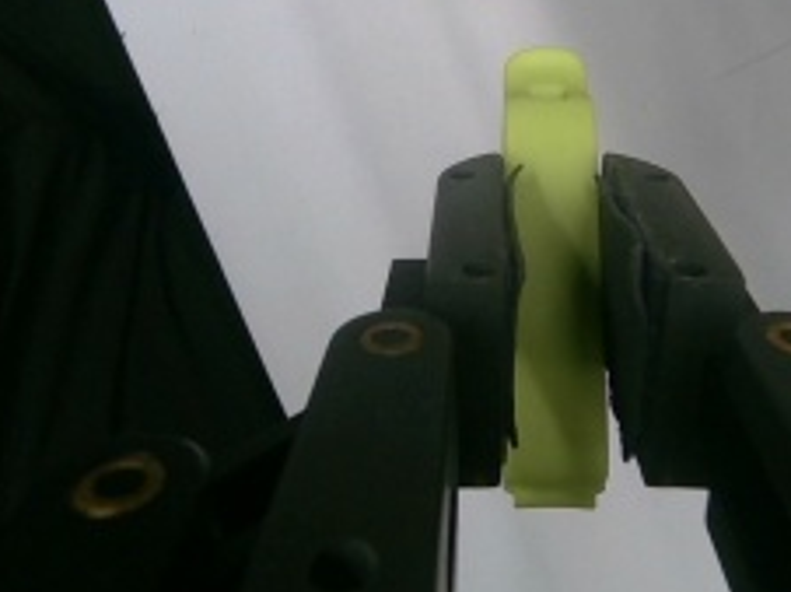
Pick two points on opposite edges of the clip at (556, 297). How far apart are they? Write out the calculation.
Actual span ≈ 6.5 cm
Opposite edges: (556, 50), (556, 506)
Apparent span = 506 - 50 = 456 px
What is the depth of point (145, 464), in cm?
6.1
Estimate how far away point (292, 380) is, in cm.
30.5
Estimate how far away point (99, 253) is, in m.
0.385
